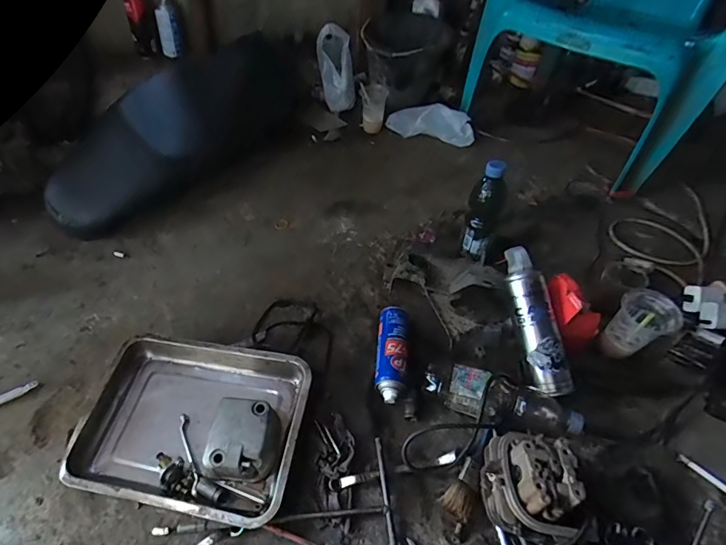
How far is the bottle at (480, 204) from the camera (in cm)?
81.1
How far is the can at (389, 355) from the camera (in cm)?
73.6
